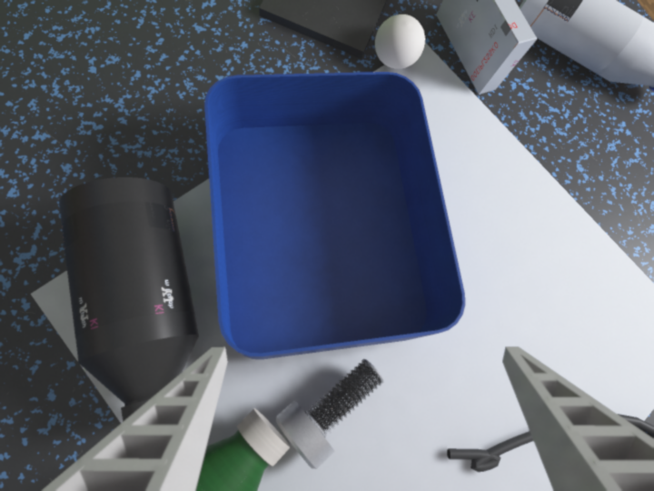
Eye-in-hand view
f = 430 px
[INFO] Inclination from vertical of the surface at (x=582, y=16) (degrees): 46
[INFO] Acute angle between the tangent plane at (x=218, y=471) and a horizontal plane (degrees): 32
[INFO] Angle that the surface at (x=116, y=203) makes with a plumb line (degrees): 77
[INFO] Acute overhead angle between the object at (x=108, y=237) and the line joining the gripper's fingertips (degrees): 75
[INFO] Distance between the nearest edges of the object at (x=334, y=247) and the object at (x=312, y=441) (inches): 0.3
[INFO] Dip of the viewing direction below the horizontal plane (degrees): 72
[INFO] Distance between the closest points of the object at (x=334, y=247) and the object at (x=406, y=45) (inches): 1.8
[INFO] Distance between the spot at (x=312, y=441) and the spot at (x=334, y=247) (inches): 5.1
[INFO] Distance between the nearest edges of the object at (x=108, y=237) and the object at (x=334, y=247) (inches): 0.6
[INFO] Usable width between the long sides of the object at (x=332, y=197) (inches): 5.4
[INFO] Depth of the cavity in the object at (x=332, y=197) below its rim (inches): 2.3
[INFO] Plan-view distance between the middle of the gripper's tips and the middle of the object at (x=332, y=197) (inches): 3.7
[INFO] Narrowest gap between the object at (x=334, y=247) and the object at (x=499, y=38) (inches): 3.6
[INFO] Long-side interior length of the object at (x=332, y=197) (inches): 6.7
